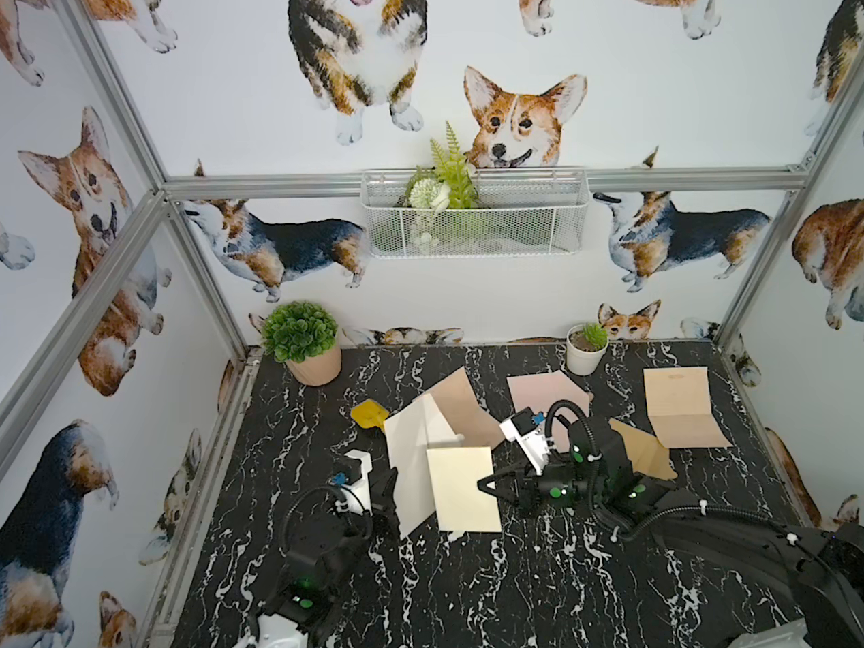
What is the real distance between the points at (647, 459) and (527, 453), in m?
0.426
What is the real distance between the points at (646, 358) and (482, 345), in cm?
39.8
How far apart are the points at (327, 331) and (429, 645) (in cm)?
63.1
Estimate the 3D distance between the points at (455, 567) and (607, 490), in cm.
36.0
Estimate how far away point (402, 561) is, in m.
0.902
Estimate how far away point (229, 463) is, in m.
1.037
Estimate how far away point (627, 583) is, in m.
0.876
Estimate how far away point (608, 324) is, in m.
1.251
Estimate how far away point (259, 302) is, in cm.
116.0
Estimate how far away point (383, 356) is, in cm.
122.9
